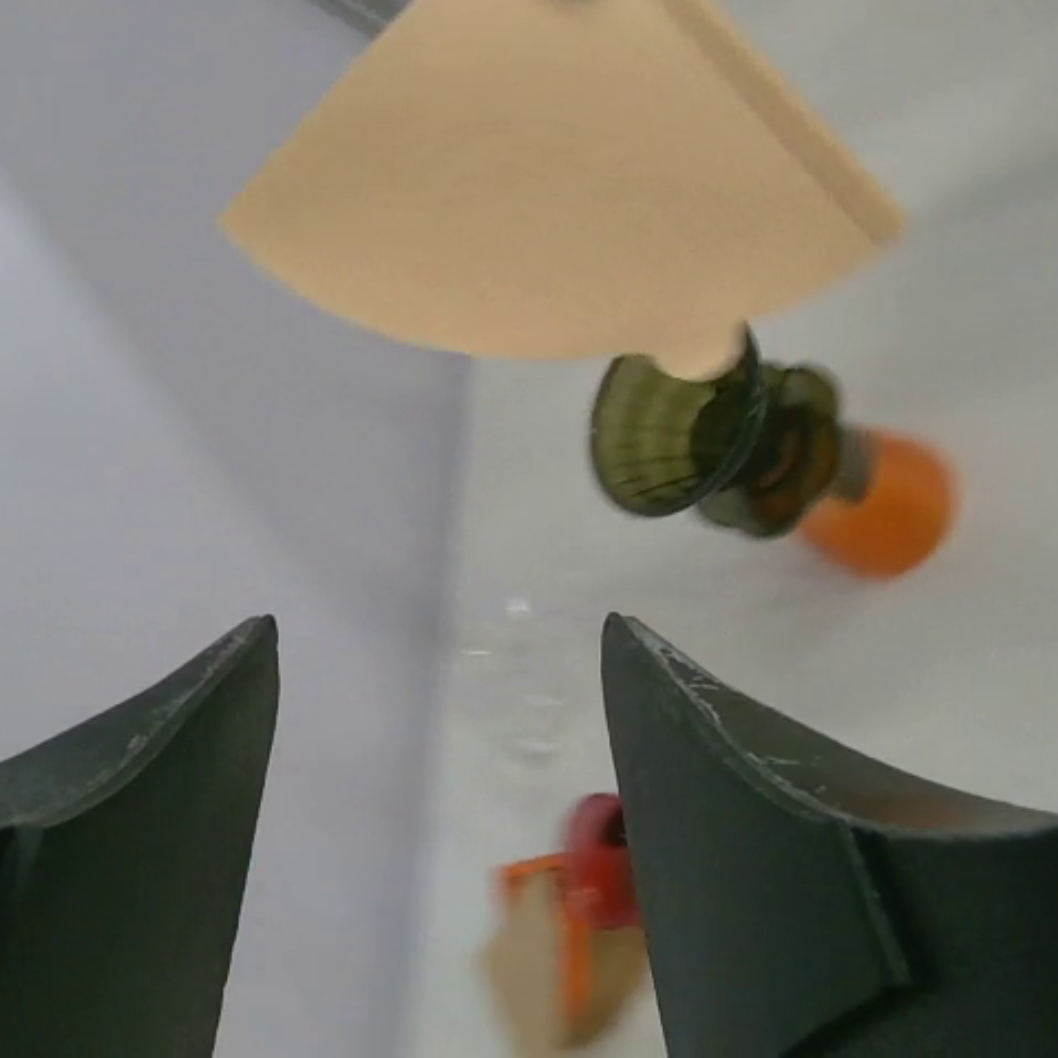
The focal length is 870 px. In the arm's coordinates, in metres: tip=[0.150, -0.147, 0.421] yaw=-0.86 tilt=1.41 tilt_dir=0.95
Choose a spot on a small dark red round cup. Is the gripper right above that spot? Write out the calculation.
Small dark red round cup: at (601, 893)
Spot straight below the gripper: right of the picture
Error right in the picture ≈ -0.281 m
Error up in the picture ≈ -0.039 m
Picture right, in the arm's axes = (cos(yaw), sin(yaw)) = (cos(-0.86), sin(-0.86)) = (0.652, -0.758)
Picture up, in the arm's axes = (-sin(yaw), cos(yaw)) = (0.758, 0.652)
Move = error right × picture right + error up × picture up = -0.281 × (0.652, -0.758) + (-0.039) × (0.758, 0.652) = (-0.213, 0.188) m
Target = tip + move = (0.150, -0.147) + (-0.213, 0.188) = (-0.063, 0.041) m
Length of the move = √((-0.213)² + 0.188²) = 0.284 m
Lined up (within 0.02 m)? 0.284 ≥ 0.02, so no
